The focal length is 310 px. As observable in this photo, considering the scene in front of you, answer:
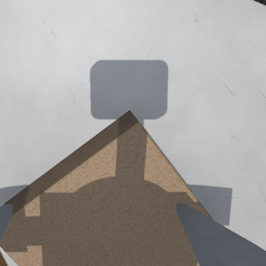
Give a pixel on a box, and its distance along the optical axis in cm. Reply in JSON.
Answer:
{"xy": [105, 221], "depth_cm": 17.6}

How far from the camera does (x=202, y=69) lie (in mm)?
200

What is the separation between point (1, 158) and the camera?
19.6 centimetres

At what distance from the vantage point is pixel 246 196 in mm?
226

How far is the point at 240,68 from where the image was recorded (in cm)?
20.3

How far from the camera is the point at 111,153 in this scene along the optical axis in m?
0.166

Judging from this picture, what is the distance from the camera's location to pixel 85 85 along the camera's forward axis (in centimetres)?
19.2

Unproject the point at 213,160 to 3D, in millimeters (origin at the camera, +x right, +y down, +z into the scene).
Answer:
(53, 18, 216)

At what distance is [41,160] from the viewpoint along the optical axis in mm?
200

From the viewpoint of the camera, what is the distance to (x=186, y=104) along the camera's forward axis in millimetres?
204
